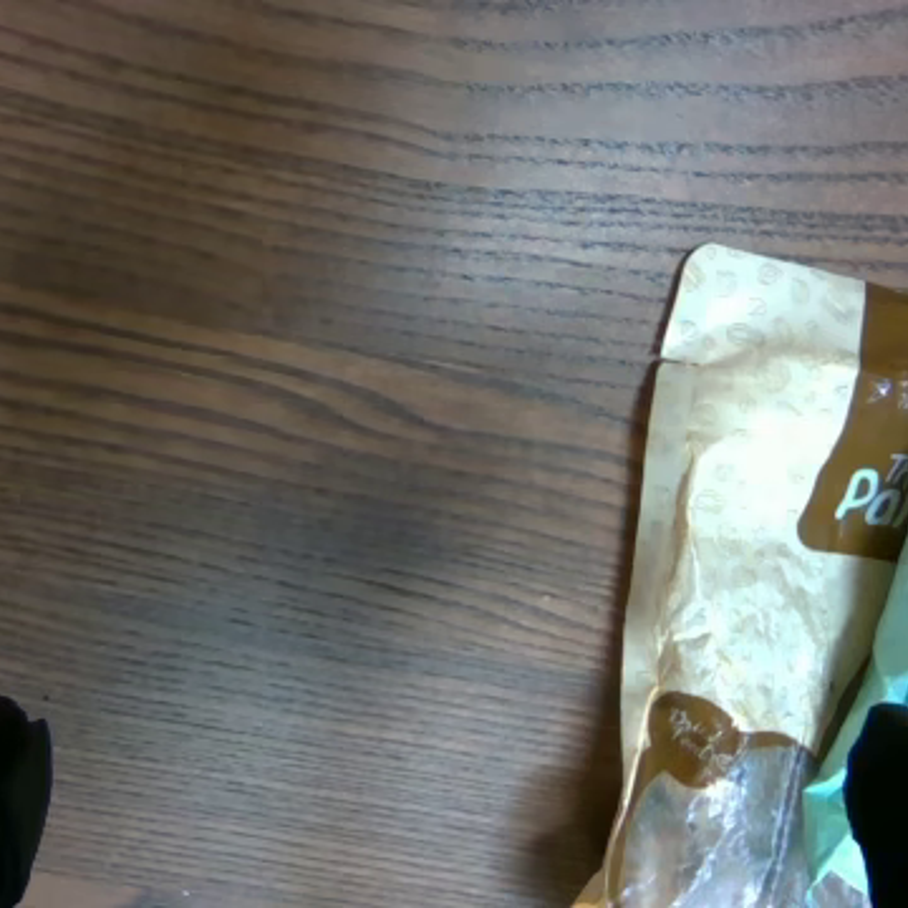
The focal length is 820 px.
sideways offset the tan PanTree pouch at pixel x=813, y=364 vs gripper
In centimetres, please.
right: 9.0 centimetres

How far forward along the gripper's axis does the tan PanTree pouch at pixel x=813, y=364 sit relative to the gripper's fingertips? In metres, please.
0.107 metres

